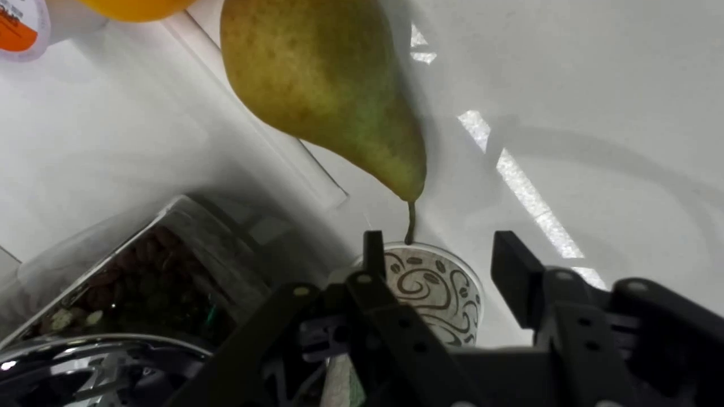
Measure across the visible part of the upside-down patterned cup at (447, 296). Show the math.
True span ≈ 6.6 cm
Edges: (393, 242), (479, 327)
Span in pixels = √((479 − 393)² + (327 − 242)²) = 121 px
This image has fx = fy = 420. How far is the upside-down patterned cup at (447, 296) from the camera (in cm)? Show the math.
Distance = focal length × true span ÷ span in pixels = 420 × 6.6 ÷ 121 = 22.9 cm
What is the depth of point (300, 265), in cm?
26.5
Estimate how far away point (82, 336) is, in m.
0.14
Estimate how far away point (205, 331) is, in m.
0.17
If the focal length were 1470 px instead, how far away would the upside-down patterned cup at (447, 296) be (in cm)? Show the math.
Distance = focal length × true span ÷ span in pixels = 1470 × 6.6 ÷ 121 = 80.2 cm
